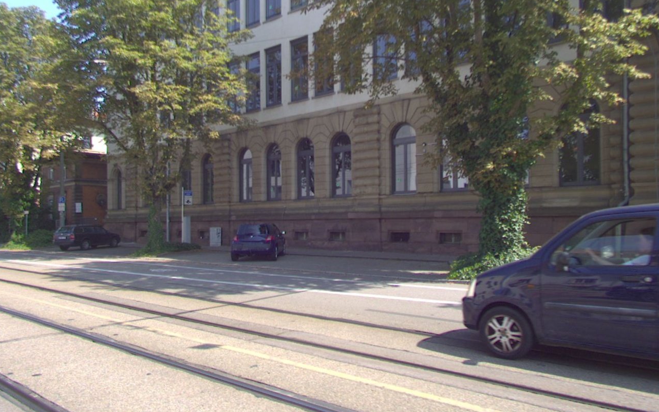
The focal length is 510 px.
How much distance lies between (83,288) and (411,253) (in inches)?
501

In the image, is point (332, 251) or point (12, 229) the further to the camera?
point (12, 229)

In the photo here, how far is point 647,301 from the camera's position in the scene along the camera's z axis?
4783 millimetres

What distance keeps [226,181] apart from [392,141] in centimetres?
1073

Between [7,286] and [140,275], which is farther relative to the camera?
[140,275]

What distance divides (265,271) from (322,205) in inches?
377

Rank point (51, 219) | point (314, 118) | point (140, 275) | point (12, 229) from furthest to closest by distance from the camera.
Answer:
1. point (51, 219)
2. point (12, 229)
3. point (314, 118)
4. point (140, 275)

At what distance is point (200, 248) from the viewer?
26419 millimetres

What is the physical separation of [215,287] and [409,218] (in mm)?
11972

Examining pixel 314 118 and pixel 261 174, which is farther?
pixel 261 174

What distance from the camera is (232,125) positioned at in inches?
998

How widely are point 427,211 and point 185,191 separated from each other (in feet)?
43.9

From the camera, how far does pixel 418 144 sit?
69.3 feet

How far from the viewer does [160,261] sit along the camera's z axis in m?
19.3

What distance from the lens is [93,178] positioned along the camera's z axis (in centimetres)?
4396

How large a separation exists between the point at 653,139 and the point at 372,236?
34.2 ft

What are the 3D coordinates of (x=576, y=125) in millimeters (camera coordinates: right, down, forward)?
(5825, -1857, 12530)

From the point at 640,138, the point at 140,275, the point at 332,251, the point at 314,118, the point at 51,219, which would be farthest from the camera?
the point at 51,219

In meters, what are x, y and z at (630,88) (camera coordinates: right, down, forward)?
(9.19, -3.51, 16.32)

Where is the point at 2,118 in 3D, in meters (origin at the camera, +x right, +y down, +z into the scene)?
(-19.08, -4.98, 28.86)

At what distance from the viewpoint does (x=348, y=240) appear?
901 inches

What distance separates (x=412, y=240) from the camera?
68.5ft

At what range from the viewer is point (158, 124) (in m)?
20.7
